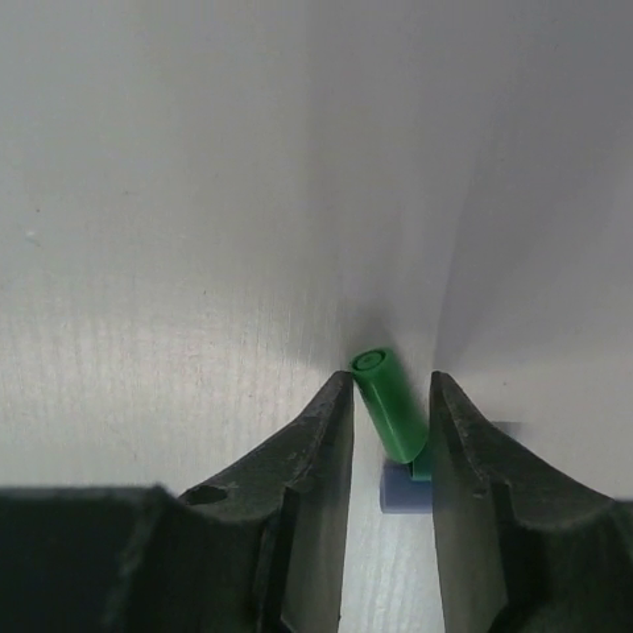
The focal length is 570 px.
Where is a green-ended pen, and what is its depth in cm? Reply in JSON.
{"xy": [375, 365], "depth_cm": 14.5}
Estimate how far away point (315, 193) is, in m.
0.130
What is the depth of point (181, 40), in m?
0.114
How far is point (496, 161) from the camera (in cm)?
13.0
